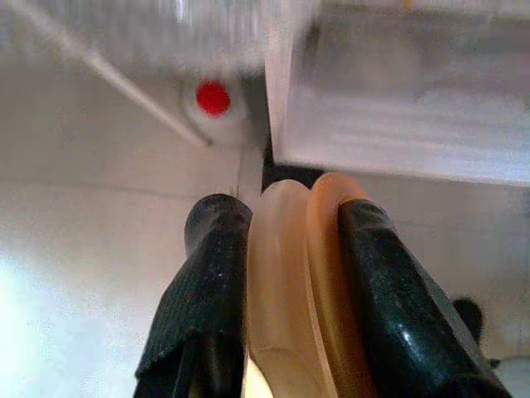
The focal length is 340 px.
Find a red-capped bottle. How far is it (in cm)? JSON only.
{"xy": [214, 97], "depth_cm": 47.1}
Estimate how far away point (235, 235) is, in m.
0.077
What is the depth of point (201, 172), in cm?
70.5
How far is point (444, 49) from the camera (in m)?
0.390
